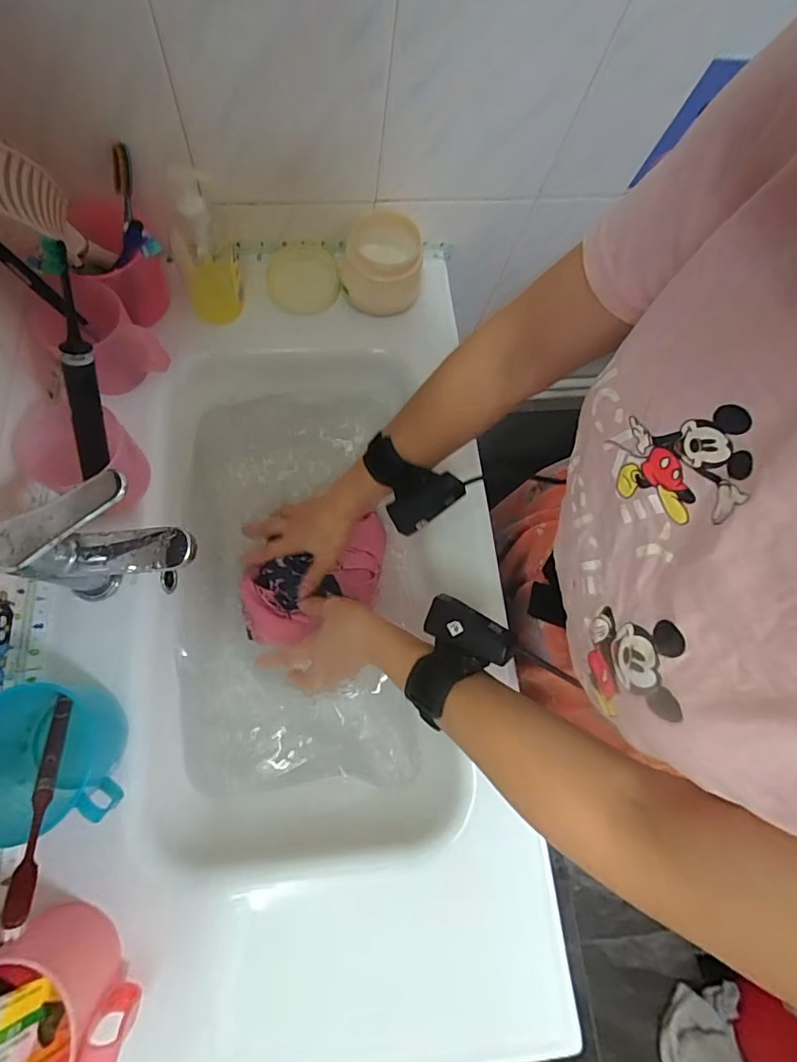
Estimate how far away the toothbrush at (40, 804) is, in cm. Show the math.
Opposite edges: (69, 697), (8, 941)
Actual size across the line of sight: about 18.2 cm
Apparent size = sqrt((69 - 8)^2 + (941 - 697)^2) = 252 px
Focal length: about 490 px
Distance = focal length * actual size / apparent size = 490 * 18.2 / 252 = 35.4 cm
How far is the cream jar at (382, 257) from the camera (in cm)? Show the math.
Opposite edges: (382, 210), (382, 317)
Actual size across the line of sight: about 12.7 cm
Apparent size = 317 - 210 = 107 px
Distance = focal length * actual size / apparent size = 490 * 12.7 / 107 = 58.2 cm
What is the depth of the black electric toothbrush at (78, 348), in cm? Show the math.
Opposite edges: (57, 240), (97, 475)
Actual size across the line of sight: about 19.7 cm
Apparent size = sqrt((97 - 57)^2 + (475 - 240)^2) = 238 px
Distance = focal length * actual size / apparent size = 490 * 19.7 / 238 = 40.6 cm
